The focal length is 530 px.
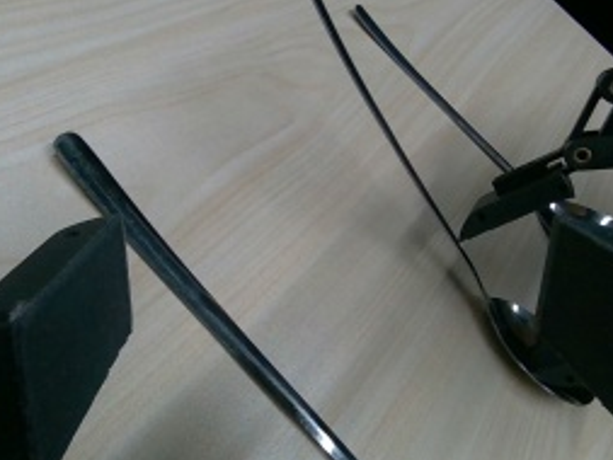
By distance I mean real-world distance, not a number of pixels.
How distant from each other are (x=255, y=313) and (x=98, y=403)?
51mm

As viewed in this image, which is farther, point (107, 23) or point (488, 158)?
point (488, 158)

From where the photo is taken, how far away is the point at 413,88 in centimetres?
26.5

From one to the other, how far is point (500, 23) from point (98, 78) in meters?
0.29

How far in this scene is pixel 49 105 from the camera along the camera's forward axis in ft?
0.52

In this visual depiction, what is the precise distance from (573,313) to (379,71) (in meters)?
0.19

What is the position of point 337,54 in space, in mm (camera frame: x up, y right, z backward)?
(84, 15, -248)

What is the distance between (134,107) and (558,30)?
0.36 m

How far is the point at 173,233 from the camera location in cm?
15.9

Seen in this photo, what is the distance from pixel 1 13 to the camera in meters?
0.17

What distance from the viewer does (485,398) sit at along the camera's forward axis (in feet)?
0.61

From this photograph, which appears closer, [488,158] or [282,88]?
[282,88]

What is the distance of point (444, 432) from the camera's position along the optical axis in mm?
172

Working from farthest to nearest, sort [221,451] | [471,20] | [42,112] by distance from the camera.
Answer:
[471,20], [42,112], [221,451]

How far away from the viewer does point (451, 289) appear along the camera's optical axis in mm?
206

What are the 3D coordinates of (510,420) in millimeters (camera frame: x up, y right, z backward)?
(-66, 71, -187)

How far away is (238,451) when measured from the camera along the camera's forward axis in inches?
5.40

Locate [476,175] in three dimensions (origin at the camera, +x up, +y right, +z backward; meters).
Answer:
(0.026, 0.081, -0.253)

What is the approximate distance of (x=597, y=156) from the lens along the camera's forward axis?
0.546 feet

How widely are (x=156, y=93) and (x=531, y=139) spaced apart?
21.3 cm

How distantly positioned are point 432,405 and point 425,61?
0.19 m

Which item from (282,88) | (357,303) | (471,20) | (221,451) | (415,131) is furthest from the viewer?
(471,20)

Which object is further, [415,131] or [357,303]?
[415,131]
